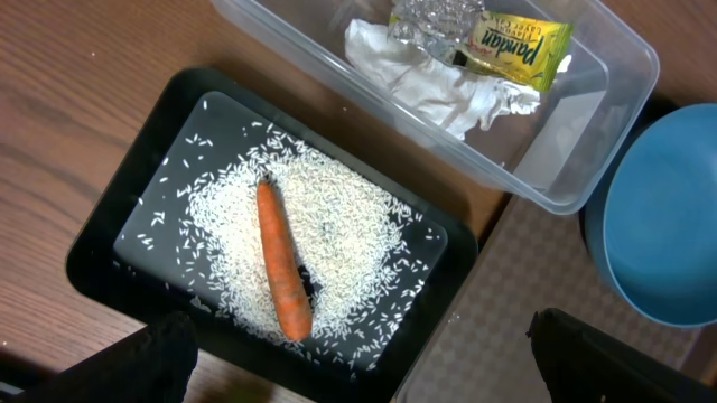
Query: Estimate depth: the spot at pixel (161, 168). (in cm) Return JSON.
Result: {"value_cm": 29.1}
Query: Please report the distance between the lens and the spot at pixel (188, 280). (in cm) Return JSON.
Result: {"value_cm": 30.3}
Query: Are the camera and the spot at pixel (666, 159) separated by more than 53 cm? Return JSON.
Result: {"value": false}
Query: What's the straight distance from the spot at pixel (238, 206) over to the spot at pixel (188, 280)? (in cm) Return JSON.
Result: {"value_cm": 7.5}
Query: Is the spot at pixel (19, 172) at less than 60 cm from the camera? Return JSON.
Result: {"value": true}
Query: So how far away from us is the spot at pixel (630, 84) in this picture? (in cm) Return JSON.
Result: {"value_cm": 25.9}
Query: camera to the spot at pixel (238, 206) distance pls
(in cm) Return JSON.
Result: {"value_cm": 30.3}
